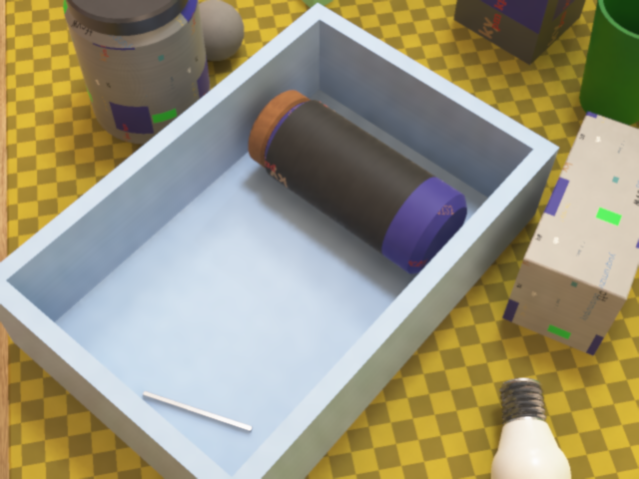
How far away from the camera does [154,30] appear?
1.926 ft

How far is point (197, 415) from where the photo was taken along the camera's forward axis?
21.95 inches

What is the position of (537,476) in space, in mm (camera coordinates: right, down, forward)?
(118, 128, 498)

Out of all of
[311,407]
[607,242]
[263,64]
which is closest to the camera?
[311,407]

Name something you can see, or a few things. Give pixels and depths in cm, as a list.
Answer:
- jar (356,180): 58.3 cm
- bulb (526,436): 51.5 cm

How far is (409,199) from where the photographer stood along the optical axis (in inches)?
22.49

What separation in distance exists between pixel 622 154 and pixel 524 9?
6.42 inches

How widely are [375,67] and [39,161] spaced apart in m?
0.252

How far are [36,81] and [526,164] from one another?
14.95 inches

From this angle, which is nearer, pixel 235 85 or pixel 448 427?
pixel 448 427

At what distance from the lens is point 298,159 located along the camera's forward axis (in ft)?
1.969

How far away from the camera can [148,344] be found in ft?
1.913

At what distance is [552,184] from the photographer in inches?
25.87

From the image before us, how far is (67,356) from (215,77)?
0.950ft

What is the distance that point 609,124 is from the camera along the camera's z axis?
0.591 metres

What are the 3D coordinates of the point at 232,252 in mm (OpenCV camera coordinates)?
(-59, 9, 621)

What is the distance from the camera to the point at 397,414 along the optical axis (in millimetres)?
562

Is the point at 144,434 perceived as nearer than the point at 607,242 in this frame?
Yes
